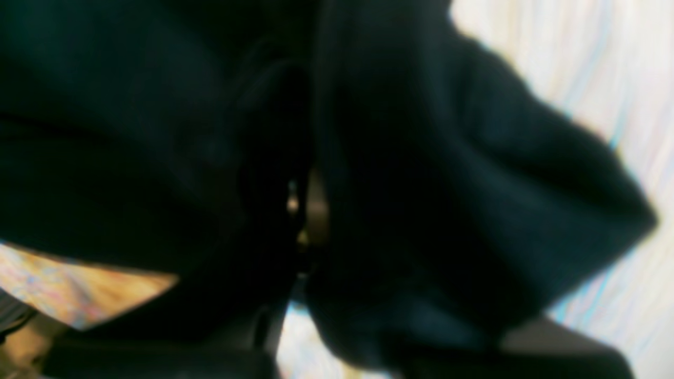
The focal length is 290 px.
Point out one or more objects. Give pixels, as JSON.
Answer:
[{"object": "black cloth", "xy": [447, 184]}]

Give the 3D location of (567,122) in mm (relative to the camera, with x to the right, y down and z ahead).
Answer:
(125, -37, 155)

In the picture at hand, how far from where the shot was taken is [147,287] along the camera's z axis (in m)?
0.184

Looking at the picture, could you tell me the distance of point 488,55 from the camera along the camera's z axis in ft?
0.474

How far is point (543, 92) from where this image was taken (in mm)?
154

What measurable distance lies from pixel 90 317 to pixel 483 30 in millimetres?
305

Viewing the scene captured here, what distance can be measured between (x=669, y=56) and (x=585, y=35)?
0.167 feet

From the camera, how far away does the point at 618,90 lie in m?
0.159

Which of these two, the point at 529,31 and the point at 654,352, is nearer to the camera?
the point at 529,31

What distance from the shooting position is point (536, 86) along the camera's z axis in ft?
0.501

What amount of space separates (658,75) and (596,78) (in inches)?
1.38

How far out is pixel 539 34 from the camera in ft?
0.496

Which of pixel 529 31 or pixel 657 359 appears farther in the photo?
pixel 657 359

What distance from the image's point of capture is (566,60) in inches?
6.10

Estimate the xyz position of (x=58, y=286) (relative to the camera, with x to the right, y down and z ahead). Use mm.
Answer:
(-190, 66, 194)

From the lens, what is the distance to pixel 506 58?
0.148 metres

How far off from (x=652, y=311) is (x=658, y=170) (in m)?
0.108
